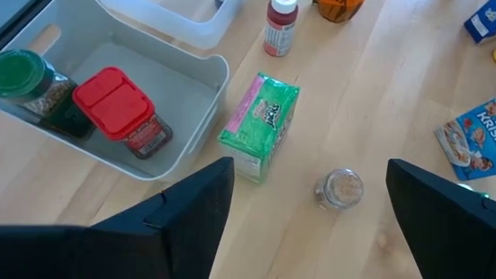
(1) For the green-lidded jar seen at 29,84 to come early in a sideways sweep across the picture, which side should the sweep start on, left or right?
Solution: left
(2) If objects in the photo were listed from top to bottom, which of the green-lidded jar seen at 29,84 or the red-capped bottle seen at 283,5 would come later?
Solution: the green-lidded jar
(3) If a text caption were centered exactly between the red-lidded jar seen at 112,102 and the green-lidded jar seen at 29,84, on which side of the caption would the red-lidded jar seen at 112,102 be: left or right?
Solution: right
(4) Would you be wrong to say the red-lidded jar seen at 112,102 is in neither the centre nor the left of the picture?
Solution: yes
